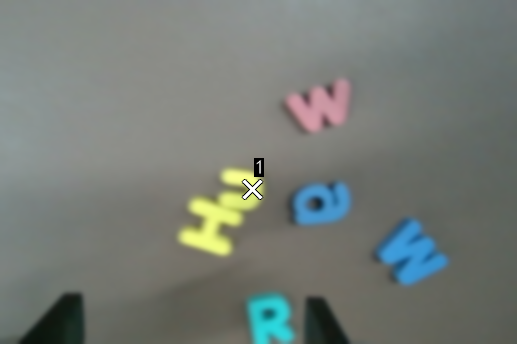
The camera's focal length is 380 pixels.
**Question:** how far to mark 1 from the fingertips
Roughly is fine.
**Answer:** ~3 inches

